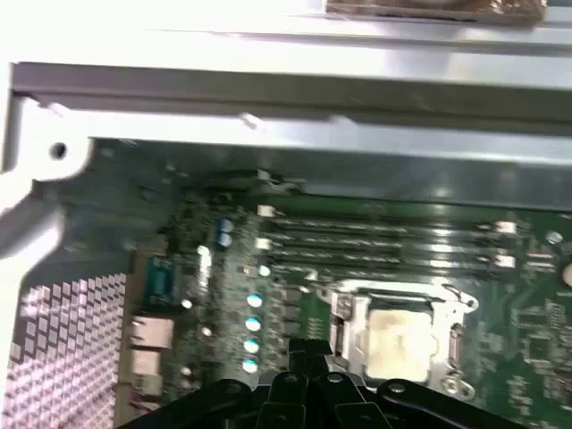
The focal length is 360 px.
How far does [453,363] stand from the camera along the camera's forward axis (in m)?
0.223

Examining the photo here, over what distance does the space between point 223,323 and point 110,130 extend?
0.565ft

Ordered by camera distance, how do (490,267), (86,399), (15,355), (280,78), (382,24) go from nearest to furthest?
(280,78) < (15,355) < (86,399) < (490,267) < (382,24)

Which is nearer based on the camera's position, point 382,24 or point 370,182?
point 370,182

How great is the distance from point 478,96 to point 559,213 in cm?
20.0

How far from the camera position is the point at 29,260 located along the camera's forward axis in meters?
0.105

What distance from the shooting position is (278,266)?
0.237 m

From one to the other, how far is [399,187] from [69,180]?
16.0 centimetres

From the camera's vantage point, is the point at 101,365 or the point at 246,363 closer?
the point at 101,365

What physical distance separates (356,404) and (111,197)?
11.0cm

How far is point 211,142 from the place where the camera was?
0.091 metres

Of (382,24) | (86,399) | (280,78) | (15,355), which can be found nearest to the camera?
(280,78)

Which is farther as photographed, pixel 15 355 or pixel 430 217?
pixel 430 217

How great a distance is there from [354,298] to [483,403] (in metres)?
0.108

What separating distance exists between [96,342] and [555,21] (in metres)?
0.374

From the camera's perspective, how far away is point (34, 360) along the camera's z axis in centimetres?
13.5

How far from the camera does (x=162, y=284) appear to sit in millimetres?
232

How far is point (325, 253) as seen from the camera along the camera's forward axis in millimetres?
236

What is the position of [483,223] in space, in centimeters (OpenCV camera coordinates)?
(13.0, 0.3, 23.0)

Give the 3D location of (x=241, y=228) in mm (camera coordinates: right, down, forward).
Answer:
(-29, 6, 240)

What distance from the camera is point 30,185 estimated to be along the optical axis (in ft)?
0.305

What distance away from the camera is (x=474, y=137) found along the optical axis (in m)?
0.087

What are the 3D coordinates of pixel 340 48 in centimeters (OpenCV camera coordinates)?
(4.2, -13.0, 26.7)
